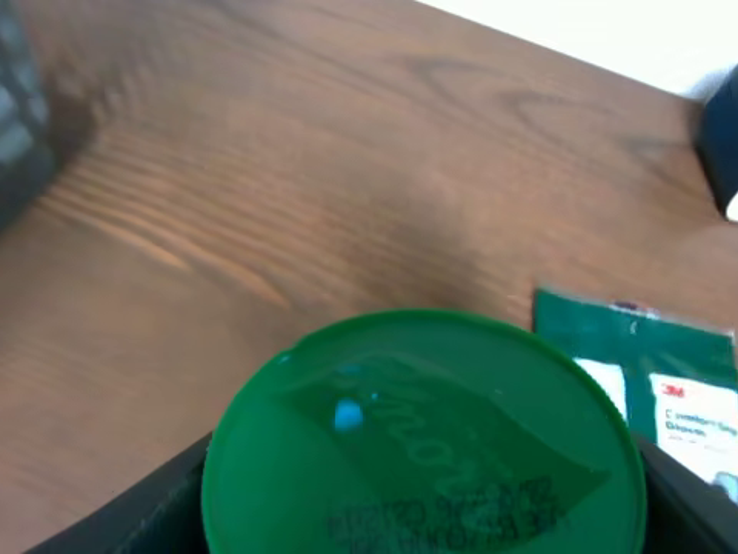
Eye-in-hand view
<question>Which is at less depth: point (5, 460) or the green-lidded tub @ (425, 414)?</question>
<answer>the green-lidded tub @ (425, 414)</answer>
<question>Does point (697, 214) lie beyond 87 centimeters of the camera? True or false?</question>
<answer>false</answer>
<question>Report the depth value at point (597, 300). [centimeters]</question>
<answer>32.4 centimeters</answer>
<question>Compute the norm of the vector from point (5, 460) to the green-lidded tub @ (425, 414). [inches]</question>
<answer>9.8 inches</answer>
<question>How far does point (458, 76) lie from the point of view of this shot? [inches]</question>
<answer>16.9 inches</answer>
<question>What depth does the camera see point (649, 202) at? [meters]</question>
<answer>0.379 meters</answer>
